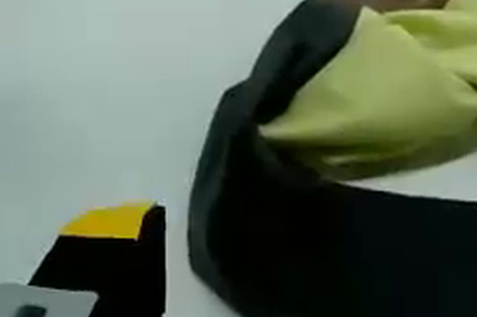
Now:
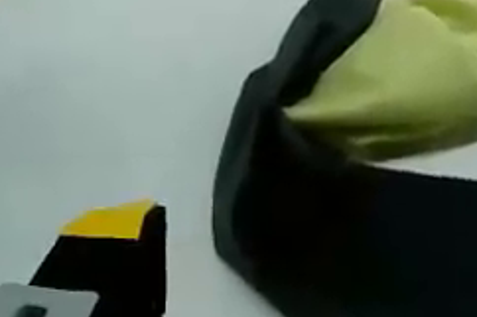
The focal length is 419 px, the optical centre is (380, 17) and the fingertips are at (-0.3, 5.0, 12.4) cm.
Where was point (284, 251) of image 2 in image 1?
[259, 268]
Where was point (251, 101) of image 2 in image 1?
[225, 119]
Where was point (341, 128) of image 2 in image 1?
[315, 148]
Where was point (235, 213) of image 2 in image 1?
[210, 231]
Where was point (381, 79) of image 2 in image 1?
[355, 98]
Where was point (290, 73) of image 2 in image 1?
[265, 92]
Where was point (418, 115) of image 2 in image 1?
[392, 134]
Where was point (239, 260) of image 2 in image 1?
[215, 278]
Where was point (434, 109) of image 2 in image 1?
[408, 128]
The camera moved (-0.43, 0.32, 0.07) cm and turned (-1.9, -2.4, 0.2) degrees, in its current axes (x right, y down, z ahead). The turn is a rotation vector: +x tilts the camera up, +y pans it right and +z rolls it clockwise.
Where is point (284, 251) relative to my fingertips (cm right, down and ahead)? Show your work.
Same point in image 1: (259, 268)
Lens distortion: too large to triangulate
Estimated depth ≈ 15.8 cm
Right of the camera ≈ -4.1 cm
Down from the camera ≈ 10.1 cm
From the fingertips = (right, down, depth) - fingertips = (-4.1, 10.1, 15.8) - (-0.3, 5.0, 12.4) = (-3.8, 5.1, 3.4) cm
If I closed now, would that point be between the fingertips? no
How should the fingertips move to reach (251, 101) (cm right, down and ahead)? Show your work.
Same point in image 1: (225, 119)
Lens distortion: too large to triangulate
Estimated depth ≈ 20.5 cm
Right of the camera ≈ -6.6 cm
Down from the camera ≈ 4.3 cm
From the fingertips = (right, down, depth) - fingertips = (-6.6, 4.3, 20.5) - (-0.3, 5.0, 12.4) = (-6.3, -0.7, 8.1) cm
If I closed now, would that point be between the fingertips? no
